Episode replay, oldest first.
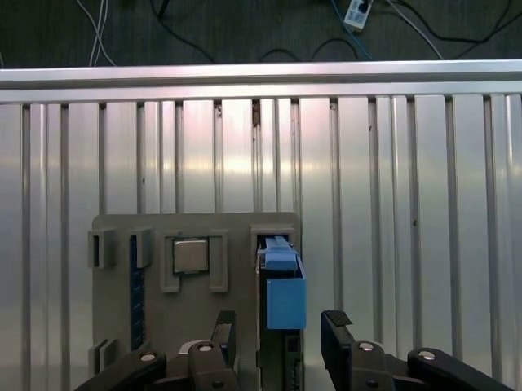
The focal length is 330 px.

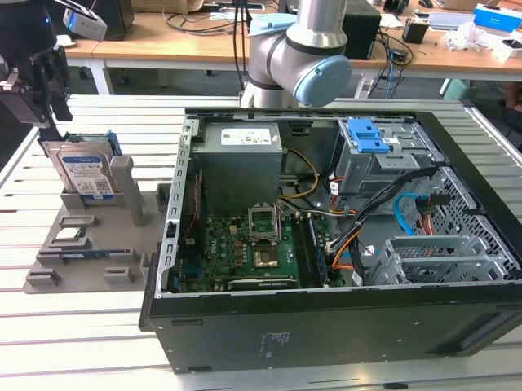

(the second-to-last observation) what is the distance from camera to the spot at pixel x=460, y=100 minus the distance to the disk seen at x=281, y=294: Estimated 16 centimetres.
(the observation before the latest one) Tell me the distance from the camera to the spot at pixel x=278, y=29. That's 118 centimetres.
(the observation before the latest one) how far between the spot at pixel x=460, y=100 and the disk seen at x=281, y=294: They're about 30 centimetres apart.
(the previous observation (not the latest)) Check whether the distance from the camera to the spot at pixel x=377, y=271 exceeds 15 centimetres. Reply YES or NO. YES
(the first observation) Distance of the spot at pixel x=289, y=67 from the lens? Around 33 centimetres.
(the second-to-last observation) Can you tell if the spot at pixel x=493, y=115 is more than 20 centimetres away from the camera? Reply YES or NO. YES
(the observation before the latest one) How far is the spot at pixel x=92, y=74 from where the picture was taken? I'd say 33 centimetres.
